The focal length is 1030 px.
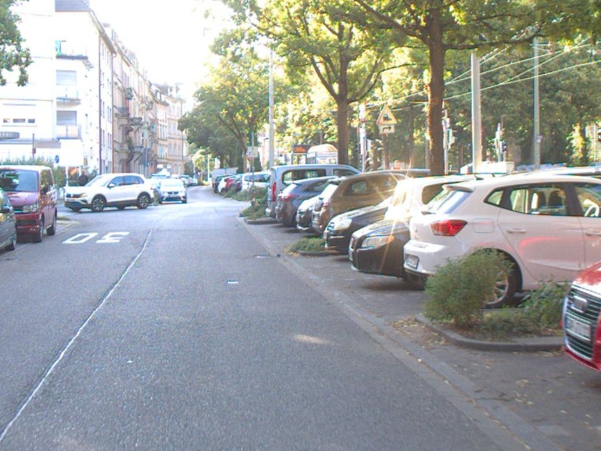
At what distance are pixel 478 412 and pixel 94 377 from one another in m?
2.87

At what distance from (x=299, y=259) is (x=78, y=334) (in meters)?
10.7

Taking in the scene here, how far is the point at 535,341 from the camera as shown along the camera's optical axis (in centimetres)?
900

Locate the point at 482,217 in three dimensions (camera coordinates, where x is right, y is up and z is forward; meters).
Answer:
(2.03, 0.09, 11.77)

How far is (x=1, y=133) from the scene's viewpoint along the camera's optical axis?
2411 inches

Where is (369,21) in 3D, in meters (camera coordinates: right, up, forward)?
(1.58, 4.46, 23.60)

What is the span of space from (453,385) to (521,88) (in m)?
61.5

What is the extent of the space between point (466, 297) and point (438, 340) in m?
0.46

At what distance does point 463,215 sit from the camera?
11.8 metres

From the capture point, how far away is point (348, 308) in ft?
40.4

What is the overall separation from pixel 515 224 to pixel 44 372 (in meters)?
5.94

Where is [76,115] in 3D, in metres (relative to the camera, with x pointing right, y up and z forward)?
(-17.34, 8.10, 78.39)

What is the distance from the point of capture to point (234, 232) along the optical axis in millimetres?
29793

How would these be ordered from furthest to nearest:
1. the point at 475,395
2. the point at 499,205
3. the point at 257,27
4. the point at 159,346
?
the point at 257,27 > the point at 499,205 > the point at 159,346 > the point at 475,395

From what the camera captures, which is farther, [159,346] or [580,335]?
[159,346]

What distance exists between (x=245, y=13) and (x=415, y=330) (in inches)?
910

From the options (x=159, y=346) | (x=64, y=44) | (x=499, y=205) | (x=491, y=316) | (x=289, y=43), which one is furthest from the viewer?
(x=64, y=44)

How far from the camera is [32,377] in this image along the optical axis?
25.5 feet

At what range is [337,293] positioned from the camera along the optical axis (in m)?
14.0

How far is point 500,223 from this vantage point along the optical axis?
11.8 meters

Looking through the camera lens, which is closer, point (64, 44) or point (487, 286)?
point (487, 286)

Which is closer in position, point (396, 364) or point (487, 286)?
point (396, 364)

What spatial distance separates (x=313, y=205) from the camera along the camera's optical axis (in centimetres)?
2690
